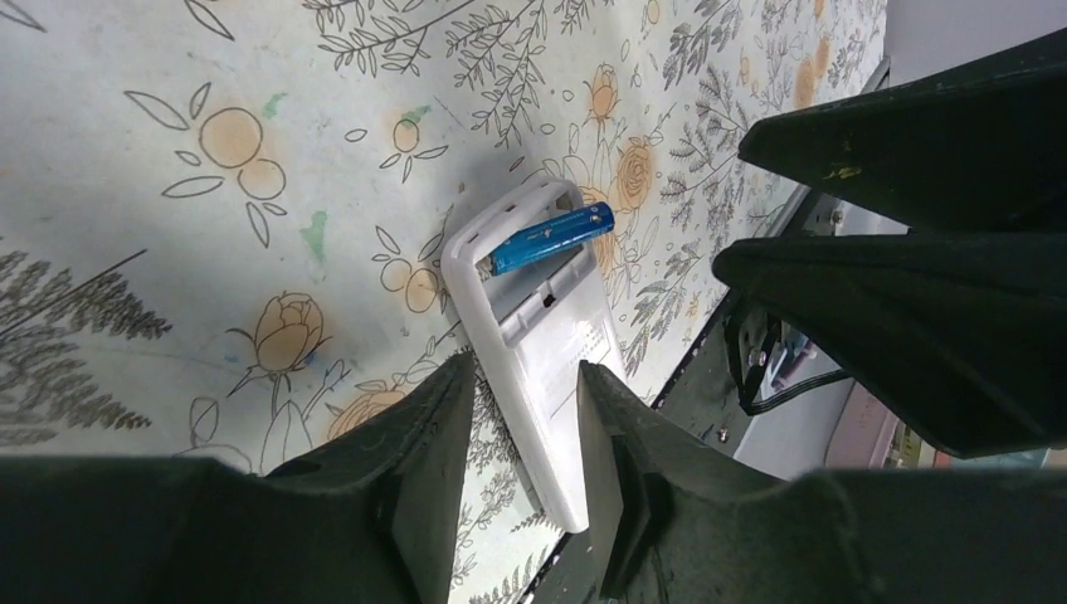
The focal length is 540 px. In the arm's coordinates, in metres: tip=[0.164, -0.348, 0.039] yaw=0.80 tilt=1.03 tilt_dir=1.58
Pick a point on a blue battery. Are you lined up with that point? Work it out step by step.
Blue battery: at (561, 233)
Spot straight below the gripper: (456, 354)
Offset right in the image ≈ 0.025 m
Offset up in the image ≈ 0.036 m
Image right, in the arm's axes = (cos(yaw), sin(yaw)) = (cos(0.80), sin(0.80)) = (0.697, 0.717)
Image up, in the arm's axes = (-sin(yaw), cos(yaw)) = (-0.717, 0.697)
Move = offset right * image right + offset up * image up = 0.025 * (0.697, 0.717) + 0.036 * (-0.717, 0.697) = (-0.008, 0.043) m
New position = tip + move = (0.164, -0.348) + (-0.008, 0.043) = (0.156, -0.305) m
Distance to move = sqrt((-0.008)^2 + 0.043^2) = 0.044 m
Lined up (within 0.02 m)? 0.044 >= 0.02, so no
